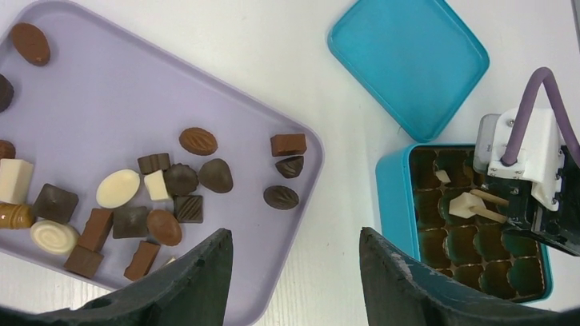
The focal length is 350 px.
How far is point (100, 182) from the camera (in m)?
0.31
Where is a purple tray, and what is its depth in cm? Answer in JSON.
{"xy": [104, 107], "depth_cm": 31.8}
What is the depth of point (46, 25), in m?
0.31
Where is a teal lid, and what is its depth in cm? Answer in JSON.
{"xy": [406, 47], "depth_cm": 44.4}
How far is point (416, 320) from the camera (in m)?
0.08
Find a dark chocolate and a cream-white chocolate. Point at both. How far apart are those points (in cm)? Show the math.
Dark chocolate: pixel (55, 204), depth: about 28.0 cm
Cream-white chocolate: pixel (15, 173), depth: about 27.4 cm
Offset across the image: about 3.7 cm
Depth offset = 28.0 - 27.4 = 0.6 cm
Distance = sqrt(offset across the image^2 + depth offset^2) = sqrt(3.7^2 + 0.6^2) = 3.7 cm
